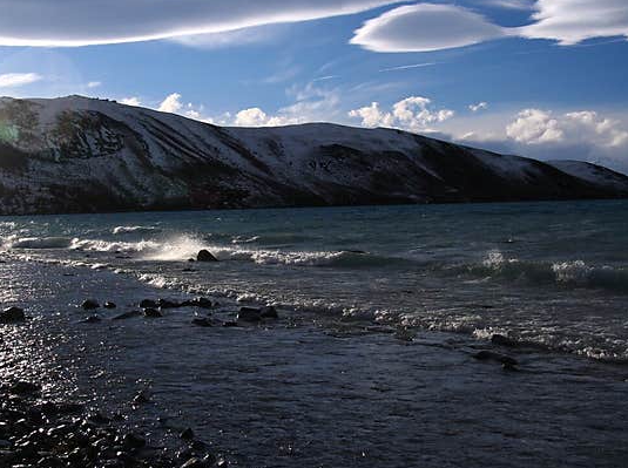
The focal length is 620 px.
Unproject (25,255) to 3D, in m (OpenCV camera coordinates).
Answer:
(-22.14, 1.66, 46.61)

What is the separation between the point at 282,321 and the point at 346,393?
7.02 metres

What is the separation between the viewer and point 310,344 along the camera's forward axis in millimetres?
14014

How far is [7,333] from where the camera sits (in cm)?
1546

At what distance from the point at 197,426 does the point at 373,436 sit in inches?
96.5

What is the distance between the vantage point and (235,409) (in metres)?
9.28

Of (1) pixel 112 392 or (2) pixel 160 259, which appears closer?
(1) pixel 112 392

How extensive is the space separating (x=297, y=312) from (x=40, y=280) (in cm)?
1544

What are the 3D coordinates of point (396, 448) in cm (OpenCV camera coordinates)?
(102, 270, 772)

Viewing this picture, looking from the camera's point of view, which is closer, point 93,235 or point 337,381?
point 337,381

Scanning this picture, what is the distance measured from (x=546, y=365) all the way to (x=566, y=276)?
1281 cm

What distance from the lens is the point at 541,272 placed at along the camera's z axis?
24665 mm

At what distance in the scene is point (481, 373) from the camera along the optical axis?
11.2 m

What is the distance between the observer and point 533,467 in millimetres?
7138

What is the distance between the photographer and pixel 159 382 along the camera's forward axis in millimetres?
10837

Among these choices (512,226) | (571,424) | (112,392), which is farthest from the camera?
(512,226)

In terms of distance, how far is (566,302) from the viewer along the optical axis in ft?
63.7

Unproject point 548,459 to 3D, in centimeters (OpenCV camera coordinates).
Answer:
(277, 267, 737)

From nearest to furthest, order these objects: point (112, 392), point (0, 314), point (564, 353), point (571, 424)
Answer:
point (571, 424) < point (112, 392) < point (564, 353) < point (0, 314)

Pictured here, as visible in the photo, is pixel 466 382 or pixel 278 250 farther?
pixel 278 250

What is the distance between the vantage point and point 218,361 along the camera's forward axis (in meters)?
12.3

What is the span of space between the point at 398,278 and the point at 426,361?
47.5ft

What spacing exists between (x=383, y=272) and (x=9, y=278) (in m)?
18.0
